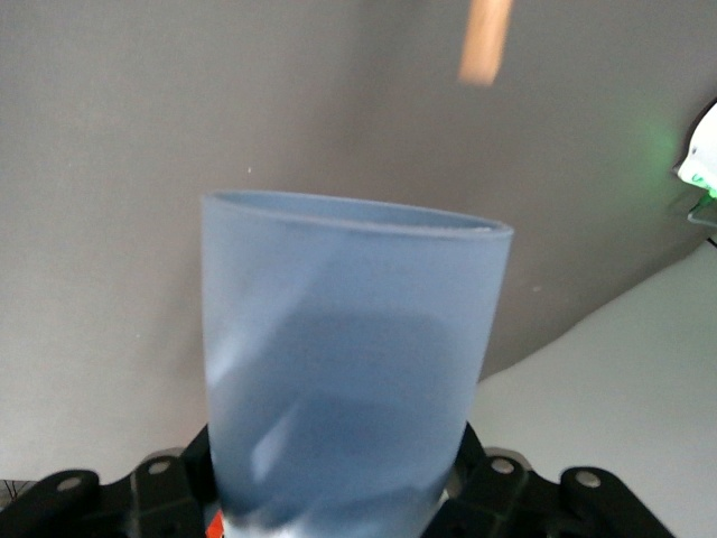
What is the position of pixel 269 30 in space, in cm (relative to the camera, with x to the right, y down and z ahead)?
(-8.9, -23.0, 41.3)

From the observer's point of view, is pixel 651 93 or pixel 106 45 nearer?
pixel 106 45

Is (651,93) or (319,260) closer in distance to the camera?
(319,260)

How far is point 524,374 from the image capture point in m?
0.907

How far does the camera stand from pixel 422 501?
0.117 meters

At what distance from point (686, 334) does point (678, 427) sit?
0.147 metres

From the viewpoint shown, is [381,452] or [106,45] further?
[106,45]

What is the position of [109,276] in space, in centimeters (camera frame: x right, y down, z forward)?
(-38.1, 0.9, 64.9)

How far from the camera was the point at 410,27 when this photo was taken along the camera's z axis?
421 millimetres

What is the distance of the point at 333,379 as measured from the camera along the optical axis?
97 millimetres

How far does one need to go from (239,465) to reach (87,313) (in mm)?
730

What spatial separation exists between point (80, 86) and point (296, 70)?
0.221m

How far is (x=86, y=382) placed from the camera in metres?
0.874

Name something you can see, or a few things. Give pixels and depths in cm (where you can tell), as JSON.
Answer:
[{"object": "rack peg", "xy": [485, 42]}, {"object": "cup", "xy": [348, 370], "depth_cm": 9.6}]

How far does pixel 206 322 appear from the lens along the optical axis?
110 mm

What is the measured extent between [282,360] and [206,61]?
1.398 feet

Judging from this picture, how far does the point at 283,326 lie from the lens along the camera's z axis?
9.4cm

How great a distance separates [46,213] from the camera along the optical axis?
552 millimetres
